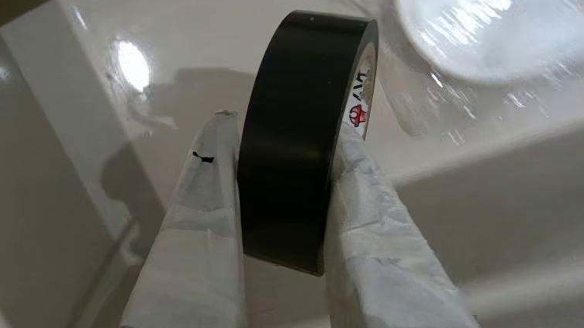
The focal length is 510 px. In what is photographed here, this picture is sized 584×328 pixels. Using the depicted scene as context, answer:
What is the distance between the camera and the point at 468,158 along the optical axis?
41.9 cm

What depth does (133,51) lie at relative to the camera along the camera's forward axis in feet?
1.34

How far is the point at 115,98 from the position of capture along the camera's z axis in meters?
0.42

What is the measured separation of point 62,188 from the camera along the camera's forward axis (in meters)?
0.42

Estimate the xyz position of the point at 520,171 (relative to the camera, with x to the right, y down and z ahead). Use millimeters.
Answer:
(167, 5, 394)

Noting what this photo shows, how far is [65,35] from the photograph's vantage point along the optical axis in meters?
0.40

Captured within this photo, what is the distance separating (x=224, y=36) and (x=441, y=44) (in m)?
0.16

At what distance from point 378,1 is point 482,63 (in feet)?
0.28

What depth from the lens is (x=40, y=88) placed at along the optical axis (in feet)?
1.38

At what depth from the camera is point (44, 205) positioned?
15.34 inches

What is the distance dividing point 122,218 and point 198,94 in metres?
0.14

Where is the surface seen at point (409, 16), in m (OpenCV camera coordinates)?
(0.077, -0.099, 0.348)

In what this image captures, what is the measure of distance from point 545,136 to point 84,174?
15.13 inches

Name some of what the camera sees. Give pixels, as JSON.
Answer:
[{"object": "black tape ring", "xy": [302, 132]}]

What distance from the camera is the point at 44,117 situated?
1.396ft
